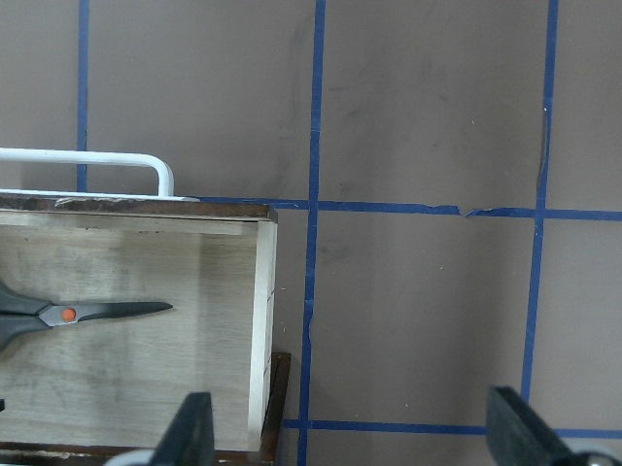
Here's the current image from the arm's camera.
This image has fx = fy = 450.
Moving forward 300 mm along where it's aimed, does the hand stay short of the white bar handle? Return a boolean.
False
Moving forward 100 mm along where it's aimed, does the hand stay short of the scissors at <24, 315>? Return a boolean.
True
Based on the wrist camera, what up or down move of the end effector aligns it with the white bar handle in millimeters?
Relative to where the jaws point in the wrist view, the white bar handle is 90 mm up.
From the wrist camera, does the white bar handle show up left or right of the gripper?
To reach the white bar handle, the hand has to go left.
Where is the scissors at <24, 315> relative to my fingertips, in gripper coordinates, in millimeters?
In gripper coordinates, the offset from the fingertips to the scissors at <24, 315> is 232 mm left, 20 mm down and 180 mm forward.
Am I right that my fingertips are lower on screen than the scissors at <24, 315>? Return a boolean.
True.
